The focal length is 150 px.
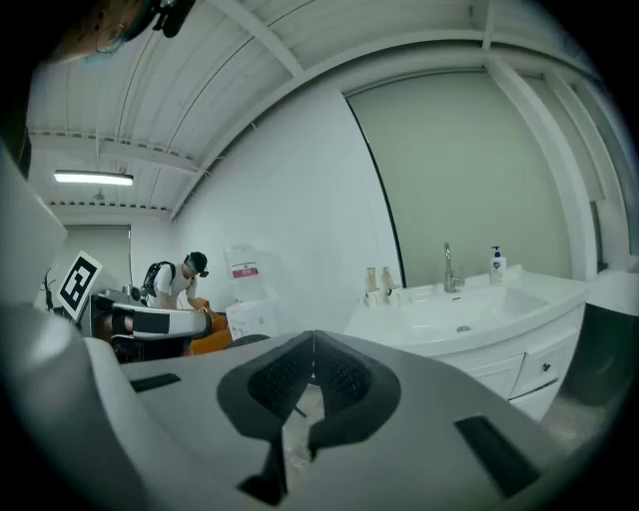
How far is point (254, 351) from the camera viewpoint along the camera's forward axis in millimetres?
77

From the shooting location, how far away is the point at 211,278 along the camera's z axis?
181.0 centimetres

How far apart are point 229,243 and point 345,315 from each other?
141.1cm

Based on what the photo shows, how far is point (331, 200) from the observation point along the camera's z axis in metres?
0.96

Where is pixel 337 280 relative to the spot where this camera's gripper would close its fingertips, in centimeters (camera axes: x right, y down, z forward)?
(14.6, 10.2, 86.0)

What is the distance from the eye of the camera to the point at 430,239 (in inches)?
32.19

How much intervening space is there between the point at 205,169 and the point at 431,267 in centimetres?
276.8

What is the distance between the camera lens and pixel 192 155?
147.7cm

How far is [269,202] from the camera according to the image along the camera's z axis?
48.26 inches

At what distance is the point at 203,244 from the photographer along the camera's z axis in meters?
1.88

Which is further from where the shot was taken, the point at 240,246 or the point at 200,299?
the point at 200,299

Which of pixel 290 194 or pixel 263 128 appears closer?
pixel 290 194

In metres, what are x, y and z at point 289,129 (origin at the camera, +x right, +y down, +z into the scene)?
(-0.248, -1.160, 1.111)

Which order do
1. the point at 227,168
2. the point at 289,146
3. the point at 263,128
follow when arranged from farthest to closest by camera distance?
1. the point at 227,168
2. the point at 263,128
3. the point at 289,146

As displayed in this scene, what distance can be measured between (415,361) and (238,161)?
2057mm

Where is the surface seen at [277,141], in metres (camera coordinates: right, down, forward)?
(-0.367, -1.082, 1.176)

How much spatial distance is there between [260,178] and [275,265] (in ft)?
2.76

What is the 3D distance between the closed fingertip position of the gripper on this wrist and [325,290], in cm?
92.3

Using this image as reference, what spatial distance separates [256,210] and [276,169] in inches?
16.15

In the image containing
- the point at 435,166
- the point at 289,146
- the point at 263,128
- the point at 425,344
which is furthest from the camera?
the point at 263,128

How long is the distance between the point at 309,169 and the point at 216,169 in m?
1.62

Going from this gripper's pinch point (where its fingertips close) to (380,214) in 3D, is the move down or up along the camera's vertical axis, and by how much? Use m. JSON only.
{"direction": "up", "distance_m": 0.306}

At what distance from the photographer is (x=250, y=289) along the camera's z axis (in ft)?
3.61

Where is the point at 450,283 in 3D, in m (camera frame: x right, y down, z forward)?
(0.682, 0.136, 0.612)

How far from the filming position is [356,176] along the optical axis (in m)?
0.87

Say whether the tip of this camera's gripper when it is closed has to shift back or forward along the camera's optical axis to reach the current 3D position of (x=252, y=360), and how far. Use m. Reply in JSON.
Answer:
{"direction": "back", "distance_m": 0.041}

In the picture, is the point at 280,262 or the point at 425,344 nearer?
the point at 425,344
